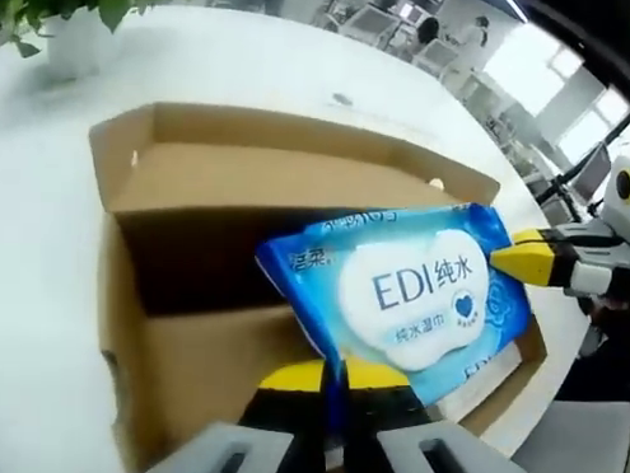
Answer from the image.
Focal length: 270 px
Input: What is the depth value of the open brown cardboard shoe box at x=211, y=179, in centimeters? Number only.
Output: 15.0
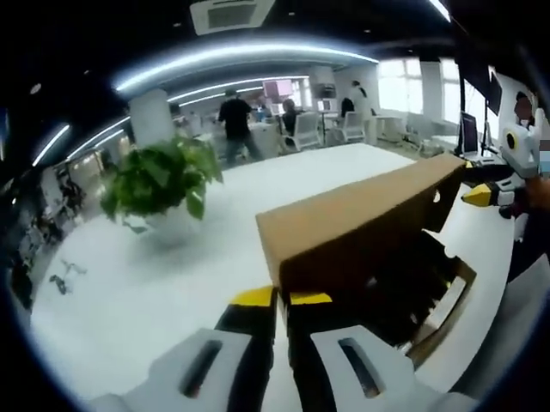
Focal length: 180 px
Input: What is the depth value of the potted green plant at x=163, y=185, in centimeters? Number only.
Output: 29.7
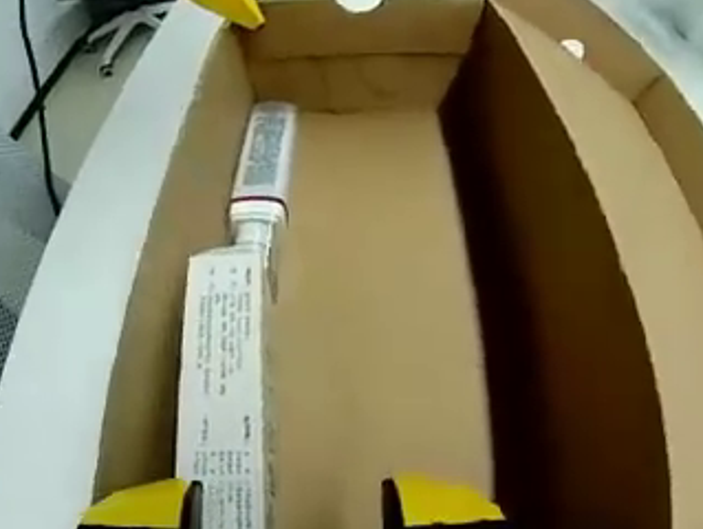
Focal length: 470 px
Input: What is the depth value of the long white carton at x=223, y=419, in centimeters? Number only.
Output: 13.2
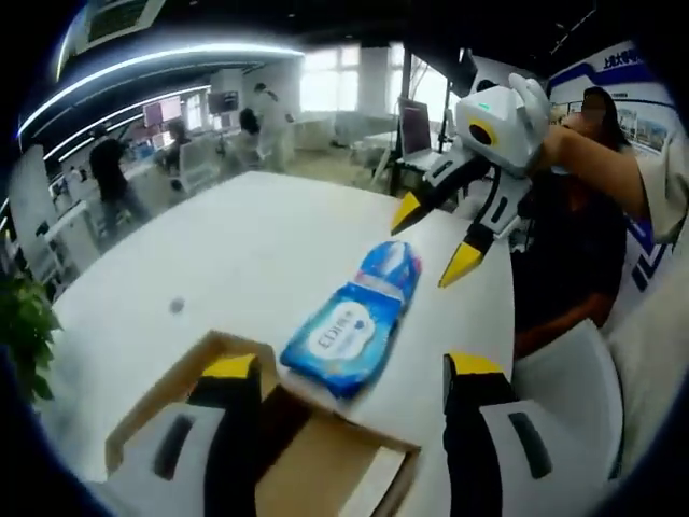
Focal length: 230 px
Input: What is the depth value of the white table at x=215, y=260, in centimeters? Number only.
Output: 47.3
